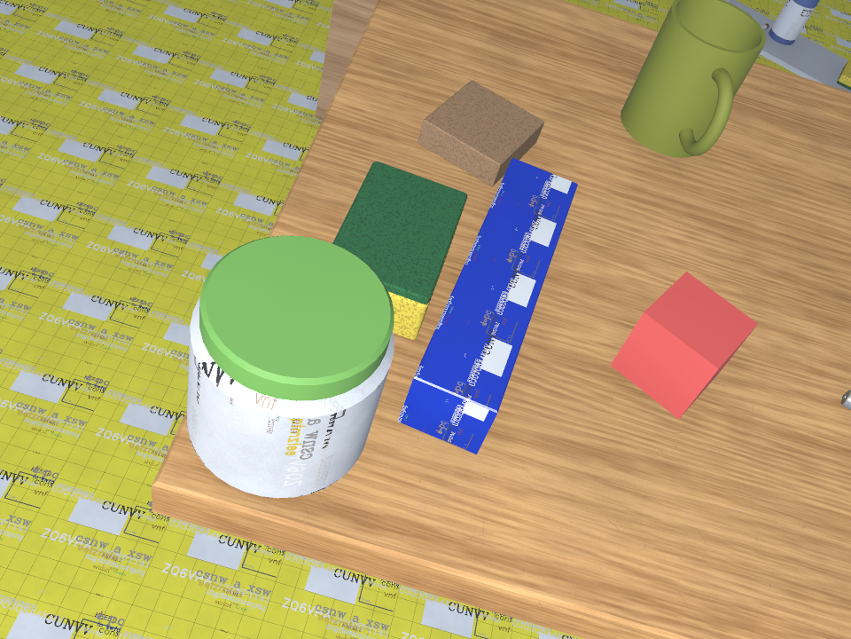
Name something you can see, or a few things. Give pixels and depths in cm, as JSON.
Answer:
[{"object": "mug", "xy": [691, 77], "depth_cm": 61.9}, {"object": "box", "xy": [489, 310], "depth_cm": 47.6}]

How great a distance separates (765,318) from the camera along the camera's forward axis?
58.0 centimetres

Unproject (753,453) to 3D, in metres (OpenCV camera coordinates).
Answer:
(0.184, 0.075, 0.507)

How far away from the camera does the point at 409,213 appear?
0.51 meters

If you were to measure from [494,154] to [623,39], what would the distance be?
24.4cm

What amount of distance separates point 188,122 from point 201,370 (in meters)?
1.69

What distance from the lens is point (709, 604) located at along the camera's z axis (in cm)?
44.0

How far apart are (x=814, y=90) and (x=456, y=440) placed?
20.31 inches

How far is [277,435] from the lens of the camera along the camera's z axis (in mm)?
378

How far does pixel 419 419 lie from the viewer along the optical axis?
45.9 centimetres

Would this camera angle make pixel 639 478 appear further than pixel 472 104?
No

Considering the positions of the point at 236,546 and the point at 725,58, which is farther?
the point at 236,546

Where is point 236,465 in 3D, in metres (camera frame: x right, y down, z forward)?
(-0.084, 0.065, 0.403)

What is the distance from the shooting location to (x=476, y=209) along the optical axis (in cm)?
58.4

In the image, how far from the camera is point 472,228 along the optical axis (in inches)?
22.53

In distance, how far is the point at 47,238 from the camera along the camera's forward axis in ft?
5.46

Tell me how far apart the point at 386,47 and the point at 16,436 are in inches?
40.28

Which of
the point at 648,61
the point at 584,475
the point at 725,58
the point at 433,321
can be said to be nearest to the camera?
the point at 584,475
